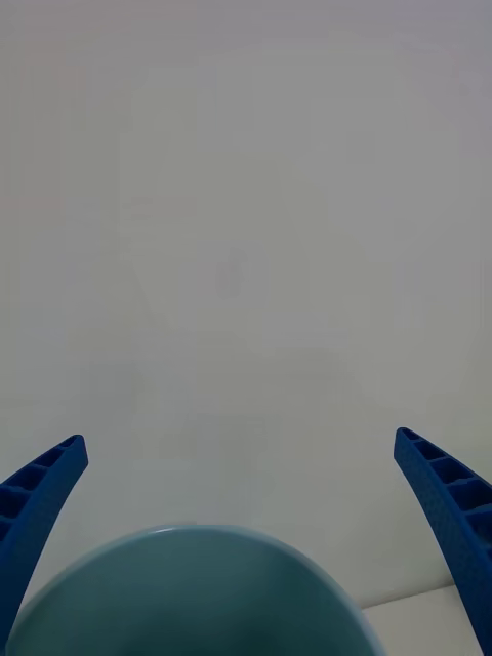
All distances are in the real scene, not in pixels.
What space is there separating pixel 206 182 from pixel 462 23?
19.7cm

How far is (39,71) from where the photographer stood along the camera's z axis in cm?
21.4

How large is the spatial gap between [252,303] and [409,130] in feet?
0.52

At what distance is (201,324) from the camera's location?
28.0 centimetres

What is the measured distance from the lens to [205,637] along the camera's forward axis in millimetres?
244

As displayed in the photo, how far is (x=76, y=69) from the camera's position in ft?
0.71

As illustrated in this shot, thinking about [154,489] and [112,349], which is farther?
[154,489]

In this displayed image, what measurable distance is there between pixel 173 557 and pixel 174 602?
3.3 cm

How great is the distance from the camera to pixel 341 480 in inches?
14.23

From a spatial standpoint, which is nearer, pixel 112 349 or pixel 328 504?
pixel 112 349

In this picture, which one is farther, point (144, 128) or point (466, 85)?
point (466, 85)

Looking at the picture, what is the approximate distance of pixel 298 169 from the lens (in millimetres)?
263

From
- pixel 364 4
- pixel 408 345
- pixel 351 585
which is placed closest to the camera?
pixel 364 4

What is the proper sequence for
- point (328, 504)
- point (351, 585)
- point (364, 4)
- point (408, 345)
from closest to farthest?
1. point (364, 4)
2. point (408, 345)
3. point (328, 504)
4. point (351, 585)

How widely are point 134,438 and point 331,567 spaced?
249 millimetres

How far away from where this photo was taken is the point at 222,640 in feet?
0.80

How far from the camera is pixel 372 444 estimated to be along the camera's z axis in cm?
35.6

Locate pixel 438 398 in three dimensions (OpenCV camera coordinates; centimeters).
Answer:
(17.2, 6.0, 35.6)

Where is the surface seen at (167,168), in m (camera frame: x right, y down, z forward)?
(-0.047, -0.098, 0.243)

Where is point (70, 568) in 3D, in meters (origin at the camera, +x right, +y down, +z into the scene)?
(-0.089, 0.121, 0.203)

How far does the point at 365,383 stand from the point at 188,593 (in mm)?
198

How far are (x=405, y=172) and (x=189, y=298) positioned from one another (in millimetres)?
175

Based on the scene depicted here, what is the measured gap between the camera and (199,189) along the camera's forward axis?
252 millimetres
